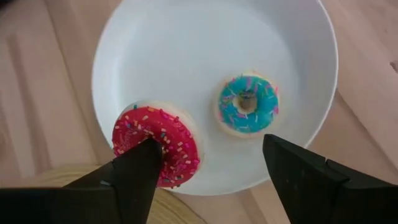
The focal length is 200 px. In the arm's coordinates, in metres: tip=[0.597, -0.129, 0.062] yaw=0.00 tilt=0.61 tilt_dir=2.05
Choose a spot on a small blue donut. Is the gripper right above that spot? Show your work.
Small blue donut: at (248, 104)
Spot straight below the gripper: (232, 145)
Offset right in the picture ~ 0.015 m
Offset up in the picture ~ 0.030 m
Picture right, in the arm's axes = (cos(yaw), sin(yaw)) = (cos(0.00), sin(0.00)) = (1.000, 0.000)
Picture up, in the arm's axes = (-sin(yaw), cos(yaw)) = (0.000, 1.000)
Move = offset right * picture right + offset up * picture up = 0.015 * (1.000, 0.000) + 0.030 * (0.000, 1.000) = (0.015, 0.030) m
Target = tip + move = (0.597, -0.129) + (0.015, 0.030) = (0.612, -0.099) m
Distance to move = sqrt(0.015**2 + 0.030**2) = 0.034 m
Lined up (within 0.02 m)? 0.034 >= 0.02, so no
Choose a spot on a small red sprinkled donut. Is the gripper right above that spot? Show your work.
Small red sprinkled donut: at (178, 142)
Spot straight below the gripper: (232, 145)
Offset right in the picture ~ -0.013 m
Offset up in the picture ~ 0.001 m
Picture right, in the arm's axes = (cos(yaw), sin(yaw)) = (cos(0.00), sin(0.00)) = (1.000, 0.000)
Picture up, in the arm's axes = (-sin(yaw), cos(yaw)) = (0.000, 1.000)
Move = offset right * picture right + offset up * picture up = -0.013 * (1.000, 0.000) + 0.001 * (0.000, 1.000) = (-0.013, 0.001) m
Target = tip + move = (0.597, -0.129) + (-0.013, 0.001) = (0.584, -0.128) m
Distance to move = sqrt((-0.013)**2 + 0.001**2) = 0.013 m
Lined up (within 0.02 m)? 0.013 < 0.02, so yes
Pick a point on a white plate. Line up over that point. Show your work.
White plate: at (186, 38)
Spot straight below the gripper: (232, 145)
Offset right in the picture ~ -0.038 m
Offset up in the picture ~ 0.098 m
Picture right, in the arm's axes = (cos(yaw), sin(yaw)) = (cos(0.00), sin(0.00)) = (1.000, 0.000)
Picture up, in the arm's axes = (-sin(yaw), cos(yaw)) = (0.000, 1.000)
Move = offset right * picture right + offset up * picture up = -0.038 * (1.000, 0.000) + 0.098 * (0.000, 1.000) = (-0.038, 0.098) m
Target = tip + move = (0.597, -0.129) + (-0.038, 0.098) = (0.559, -0.031) m
Distance to move = sqrt((-0.038)**2 + 0.098**2) = 0.105 m
Lined up already (within 0.02 m)? 0.105 >= 0.02, so no
